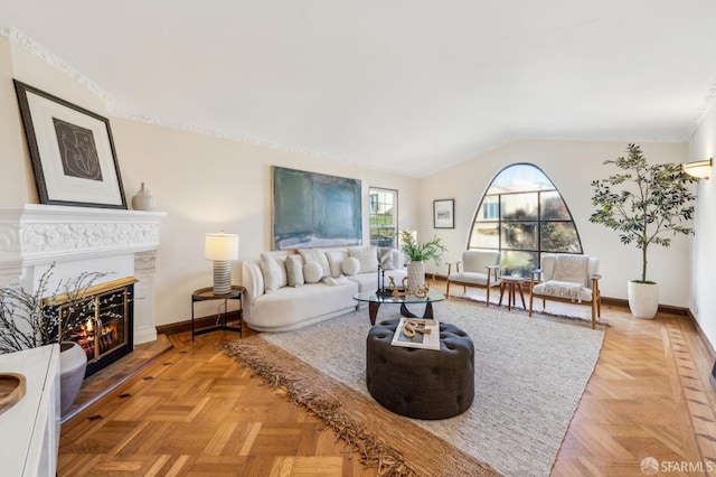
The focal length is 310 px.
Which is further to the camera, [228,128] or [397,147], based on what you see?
[397,147]

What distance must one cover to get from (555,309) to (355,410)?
3.71 m

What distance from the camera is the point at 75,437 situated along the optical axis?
5.90ft

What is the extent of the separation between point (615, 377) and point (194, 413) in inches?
125

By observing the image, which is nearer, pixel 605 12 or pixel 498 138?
pixel 605 12

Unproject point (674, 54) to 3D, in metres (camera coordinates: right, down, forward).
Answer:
(2.45, -1.42, 2.38)

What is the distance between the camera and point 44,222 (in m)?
2.06

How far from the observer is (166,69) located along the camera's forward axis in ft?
8.61

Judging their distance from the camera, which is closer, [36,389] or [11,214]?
[36,389]

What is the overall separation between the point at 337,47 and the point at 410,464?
9.79 ft

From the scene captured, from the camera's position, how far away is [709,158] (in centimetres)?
304

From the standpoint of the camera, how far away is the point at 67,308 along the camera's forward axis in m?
2.31

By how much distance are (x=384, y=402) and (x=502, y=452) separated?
725 millimetres

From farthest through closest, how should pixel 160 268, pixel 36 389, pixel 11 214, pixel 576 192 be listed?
pixel 576 192, pixel 160 268, pixel 11 214, pixel 36 389

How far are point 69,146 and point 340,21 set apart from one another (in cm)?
232

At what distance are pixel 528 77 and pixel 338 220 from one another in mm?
3224

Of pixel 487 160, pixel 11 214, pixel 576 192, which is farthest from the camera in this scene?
pixel 487 160

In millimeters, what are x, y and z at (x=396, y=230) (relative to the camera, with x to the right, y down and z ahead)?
(818, -178, 6523)

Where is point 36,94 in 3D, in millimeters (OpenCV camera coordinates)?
(-2295, -1026, 2197)

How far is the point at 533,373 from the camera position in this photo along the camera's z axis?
2.52 meters

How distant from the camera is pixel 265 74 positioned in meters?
2.85

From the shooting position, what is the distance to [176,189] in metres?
3.46

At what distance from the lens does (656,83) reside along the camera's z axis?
2832 mm
